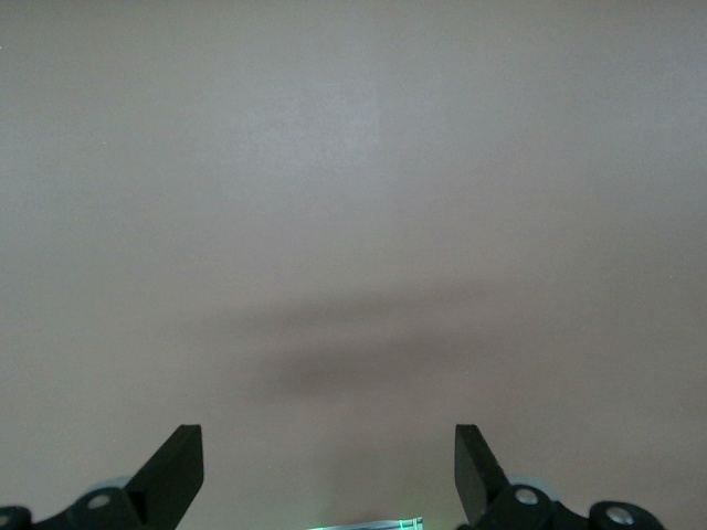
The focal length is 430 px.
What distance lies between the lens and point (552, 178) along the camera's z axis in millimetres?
610

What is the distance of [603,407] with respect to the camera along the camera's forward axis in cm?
67.1

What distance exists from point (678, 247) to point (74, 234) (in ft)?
2.890

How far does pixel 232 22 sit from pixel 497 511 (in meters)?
0.633

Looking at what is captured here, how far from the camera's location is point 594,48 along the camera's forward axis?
0.581m

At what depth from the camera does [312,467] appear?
673 millimetres

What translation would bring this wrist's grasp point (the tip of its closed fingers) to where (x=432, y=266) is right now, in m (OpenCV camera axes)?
(0.120, -0.067, 0.461)

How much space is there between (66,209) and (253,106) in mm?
301

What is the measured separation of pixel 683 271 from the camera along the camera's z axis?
2.092 ft

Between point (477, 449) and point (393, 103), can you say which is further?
point (393, 103)

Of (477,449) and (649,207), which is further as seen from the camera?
(649,207)

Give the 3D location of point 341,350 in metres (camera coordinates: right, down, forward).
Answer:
(-0.023, 0.121, 0.642)

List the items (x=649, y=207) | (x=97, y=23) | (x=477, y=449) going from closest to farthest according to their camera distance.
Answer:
(x=477, y=449)
(x=97, y=23)
(x=649, y=207)

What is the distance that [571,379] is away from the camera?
661 mm

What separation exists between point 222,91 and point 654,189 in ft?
2.061

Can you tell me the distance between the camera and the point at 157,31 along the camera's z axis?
56.1 cm

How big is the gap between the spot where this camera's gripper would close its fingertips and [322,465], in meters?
0.567

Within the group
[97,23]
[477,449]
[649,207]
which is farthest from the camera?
[649,207]

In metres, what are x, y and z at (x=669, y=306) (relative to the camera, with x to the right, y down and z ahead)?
(0.477, 0.056, 0.646)

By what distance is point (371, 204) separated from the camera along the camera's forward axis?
0.608m

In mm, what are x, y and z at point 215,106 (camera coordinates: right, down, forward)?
(-192, -222, 580)

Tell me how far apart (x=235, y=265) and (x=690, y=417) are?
751 millimetres

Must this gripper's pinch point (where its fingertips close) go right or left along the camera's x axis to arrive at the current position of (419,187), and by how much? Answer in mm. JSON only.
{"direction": "right", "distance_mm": 98}

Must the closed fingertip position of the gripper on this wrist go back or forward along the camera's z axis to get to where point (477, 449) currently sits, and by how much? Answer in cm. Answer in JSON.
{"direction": "back", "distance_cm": 3.6}

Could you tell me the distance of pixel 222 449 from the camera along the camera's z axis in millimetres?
664

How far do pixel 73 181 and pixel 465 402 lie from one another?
2.152 ft

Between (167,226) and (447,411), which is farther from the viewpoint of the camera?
(447,411)
